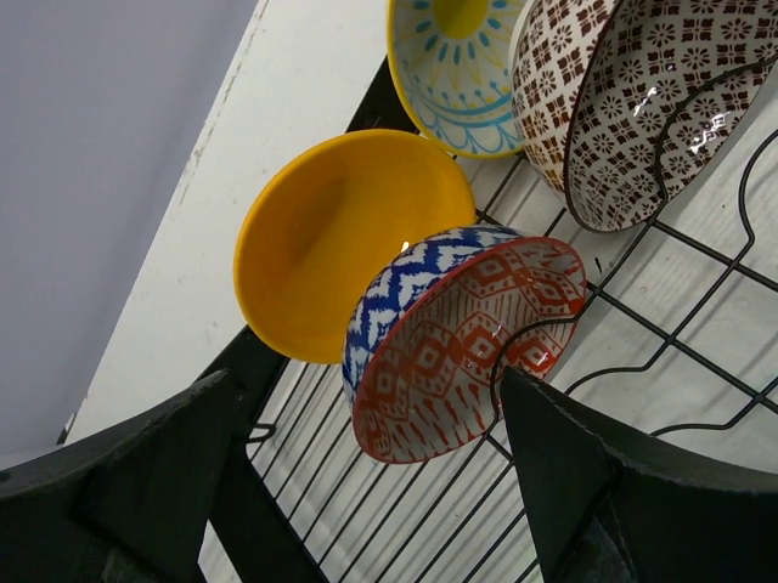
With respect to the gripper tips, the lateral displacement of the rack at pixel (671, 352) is 13 centimeters right.
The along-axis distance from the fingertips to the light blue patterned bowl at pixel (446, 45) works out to 17 centimeters.
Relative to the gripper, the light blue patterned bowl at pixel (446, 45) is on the right.
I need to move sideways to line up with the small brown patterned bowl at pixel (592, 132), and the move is 10 centimeters right.
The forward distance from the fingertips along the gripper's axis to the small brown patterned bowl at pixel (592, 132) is 11 centimeters.
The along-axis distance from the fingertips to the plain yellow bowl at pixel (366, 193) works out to 11 centimeters.
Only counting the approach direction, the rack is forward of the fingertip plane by 4 centimeters.
